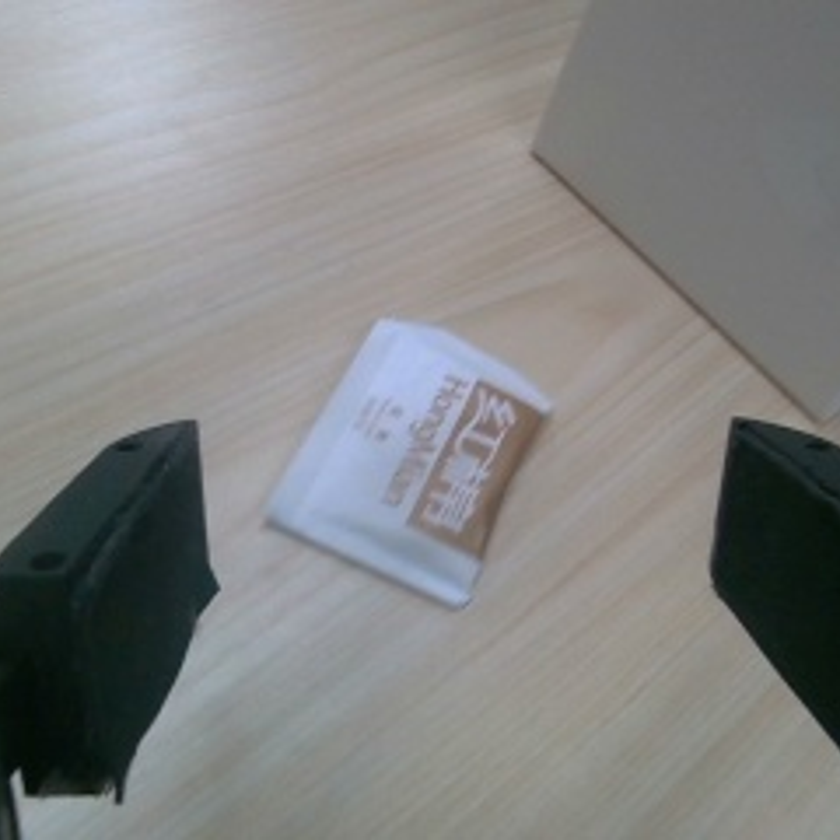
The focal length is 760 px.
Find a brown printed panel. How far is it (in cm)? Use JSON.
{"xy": [477, 470], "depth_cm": 18.3}
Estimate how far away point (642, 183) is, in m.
0.22
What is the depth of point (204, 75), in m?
0.24
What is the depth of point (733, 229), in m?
0.21
